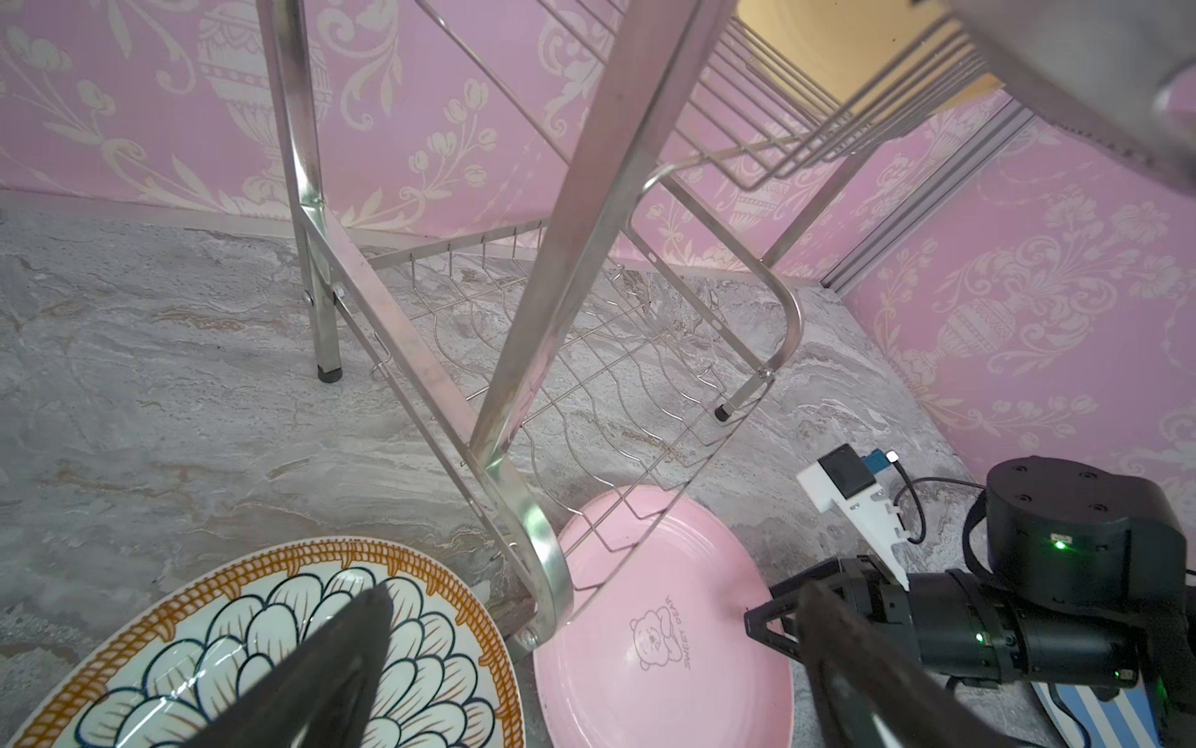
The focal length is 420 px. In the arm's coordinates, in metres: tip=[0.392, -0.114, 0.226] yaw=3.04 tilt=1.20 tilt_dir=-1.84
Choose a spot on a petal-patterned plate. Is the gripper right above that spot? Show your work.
Petal-patterned plate: at (159, 679)
Going straight down, the gripper lands at: (447, 693)
Gap right in the image ≈ -0.132 m
Gap up in the image ≈ 0.003 m
Image right, in the arm's axes = (cos(yaw), sin(yaw)) = (cos(3.04), sin(3.04)) = (-0.995, 0.101)
Image up, in the arm's axes = (-sin(yaw), cos(yaw)) = (-0.101, -0.995)
Move = gap right × image right + gap up × image up = -0.132 × (-0.995, 0.101) + 0.003 × (-0.101, -0.995) = (0.131, -0.016) m
New position = tip + move = (0.392, -0.114) + (0.131, -0.016) = (0.523, -0.130) m
Distance to move = √(0.131² + (-0.016)²) = 0.132 m
Lined up (within 0.02 m)? 0.132 ≥ 0.02, so no
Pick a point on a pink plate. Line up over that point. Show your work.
Pink plate: at (654, 674)
Going straight down, the gripper lands at: (447, 693)
Gap right in the image ≈ 0.140 m
Gap up in the image ≈ 0.013 m
Image right, in the arm's axes = (cos(yaw), sin(yaw)) = (cos(3.04), sin(3.04)) = (-0.995, 0.101)
Image up, in the arm's axes = (-sin(yaw), cos(yaw)) = (-0.101, -0.995)
Move = gap right × image right + gap up × image up = 0.140 × (-0.995, 0.101) + 0.013 × (-0.101, -0.995) = (-0.141, 0.001) m
New position = tip + move = (0.392, -0.114) + (-0.141, 0.001) = (0.251, -0.113) m
Distance to move = √((-0.141)² + 0.001²) = 0.141 m
Already lined up (within 0.02 m)? 0.141 ≥ 0.02, so no
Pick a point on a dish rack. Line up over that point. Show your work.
Dish rack: at (587, 341)
Going straight down, the gripper lands at: (447, 693)
Gap right in the image ≈ 0.089 m
Gap up in the image ≈ 0.293 m
Image right, in the arm's axes = (cos(yaw), sin(yaw)) = (cos(3.04), sin(3.04)) = (-0.995, 0.101)
Image up, in the arm's axes = (-sin(yaw), cos(yaw)) = (-0.101, -0.995)
Move = gap right × image right + gap up × image up = 0.089 × (-0.995, 0.101) + 0.293 × (-0.101, -0.995) = (-0.118, -0.283) m
New position = tip + move = (0.392, -0.114) + (-0.118, -0.283) = (0.274, -0.397) m
Distance to move = √((-0.118)² + (-0.283)²) = 0.307 m
Already lined up (within 0.02 m)? 0.307 ≥ 0.02, so no
